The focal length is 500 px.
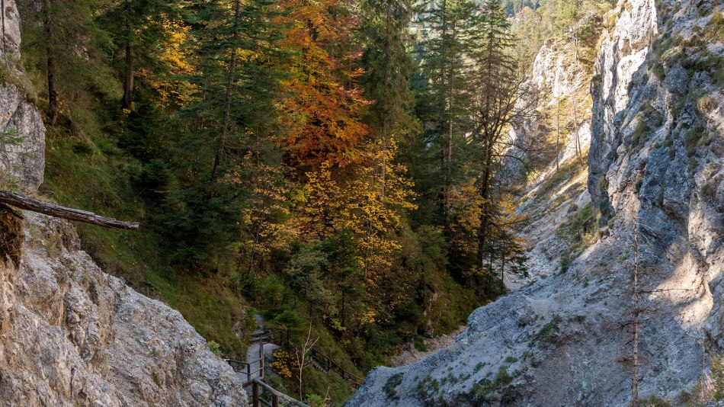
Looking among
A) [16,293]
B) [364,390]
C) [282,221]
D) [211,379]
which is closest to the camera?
[16,293]

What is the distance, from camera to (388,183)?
2495cm

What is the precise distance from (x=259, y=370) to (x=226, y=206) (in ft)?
17.2

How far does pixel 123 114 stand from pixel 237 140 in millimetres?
6730

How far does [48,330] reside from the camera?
641 cm

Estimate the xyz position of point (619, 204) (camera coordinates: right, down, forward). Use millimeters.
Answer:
(7804, 35, 15148)

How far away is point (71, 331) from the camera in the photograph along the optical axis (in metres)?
7.30

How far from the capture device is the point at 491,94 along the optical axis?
27516 millimetres

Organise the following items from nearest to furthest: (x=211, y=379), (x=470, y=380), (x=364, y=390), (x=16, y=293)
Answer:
(x=16, y=293), (x=211, y=379), (x=470, y=380), (x=364, y=390)

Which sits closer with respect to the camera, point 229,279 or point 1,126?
point 1,126

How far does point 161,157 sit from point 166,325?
1103 centimetres

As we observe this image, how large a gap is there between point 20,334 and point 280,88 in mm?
15382

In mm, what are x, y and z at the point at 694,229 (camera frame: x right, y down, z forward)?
(7318, 562, 11016)

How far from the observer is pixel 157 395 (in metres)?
8.76

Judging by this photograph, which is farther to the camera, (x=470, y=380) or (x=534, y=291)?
(x=534, y=291)

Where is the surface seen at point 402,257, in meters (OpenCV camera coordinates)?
(2.09, 2.76, 25.72)

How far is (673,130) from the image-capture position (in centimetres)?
1298

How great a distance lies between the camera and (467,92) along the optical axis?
97.7 feet

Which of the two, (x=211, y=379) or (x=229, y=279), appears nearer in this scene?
(x=211, y=379)

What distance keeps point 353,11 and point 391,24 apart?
540 centimetres

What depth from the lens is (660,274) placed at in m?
12.0

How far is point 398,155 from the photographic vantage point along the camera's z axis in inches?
1174

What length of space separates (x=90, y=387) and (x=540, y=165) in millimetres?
57823
